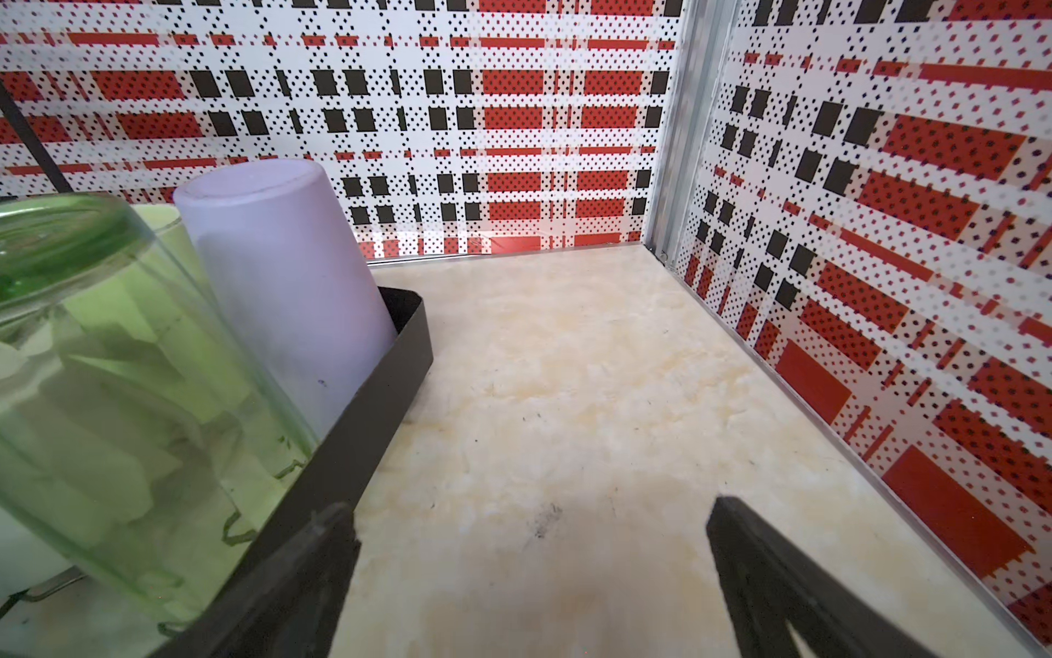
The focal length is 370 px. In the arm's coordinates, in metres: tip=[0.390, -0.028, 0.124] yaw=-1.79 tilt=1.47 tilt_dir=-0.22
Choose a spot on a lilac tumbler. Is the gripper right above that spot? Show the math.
Lilac tumbler: pixel (285, 273)
Spot straight below the gripper: below the image
Error right in the image ≈ -0.113 m
Error up in the image ≈ 0.098 m
Image right, in the arm's axes = (cos(yaw), sin(yaw)) = (cos(-1.79), sin(-1.79)) = (-0.217, -0.976)
Image up, in the arm's axes = (-sin(yaw), cos(yaw)) = (0.976, -0.217)
Move = error right × image right + error up × image up = -0.113 × (-0.217, -0.976) + 0.098 × (0.976, -0.217) = (0.120, 0.089) m
Goal = tip + move = (0.390, -0.028) + (0.120, 0.089) = (0.510, 0.061) m
Distance to move = √(0.120² + 0.089²) = 0.149 m
Lined up (within 0.02 m)? 0.149 ≥ 0.02, so no
